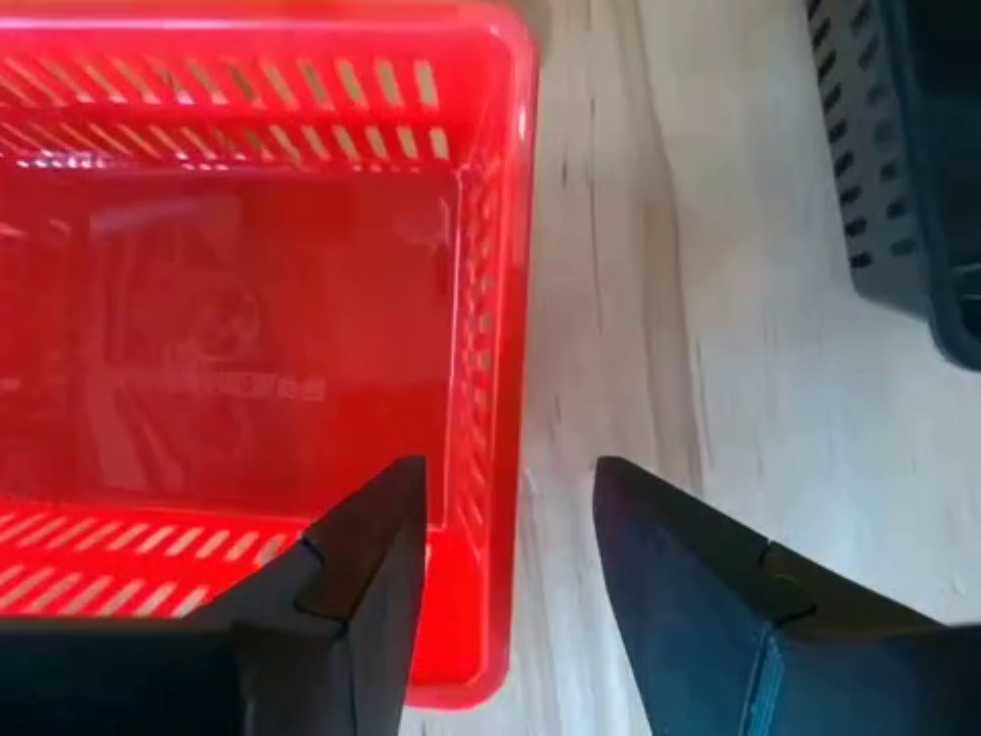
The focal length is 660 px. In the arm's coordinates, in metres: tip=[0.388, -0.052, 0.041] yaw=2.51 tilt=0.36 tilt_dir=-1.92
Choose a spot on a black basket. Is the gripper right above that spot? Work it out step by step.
Black basket: pixel (963, 80)
Where the gripper would land: (523, 489)
Error right in the picture: about 0.101 m
Error up in the picture: about 0.087 m
Picture right, in the arm's axes = (cos(yaw), sin(yaw)) = (cos(2.51), sin(2.51)) = (-0.807, 0.590)
Picture up, in the arm's axes = (-sin(yaw), cos(yaw)) = (-0.590, -0.807)
Move = error right * picture right + error up * picture up = 0.101 * (-0.807, 0.590) + 0.087 * (-0.590, -0.807) = (-0.133, -0.011) m
New position = tip + move = (0.388, -0.052) + (-0.133, -0.011) = (0.255, -0.063) m
Length of the move = sqrt((-0.133)^2 + (-0.011)^2) = 0.133 m
Lined up (within 0.02 m)? 0.133 >= 0.02, so no
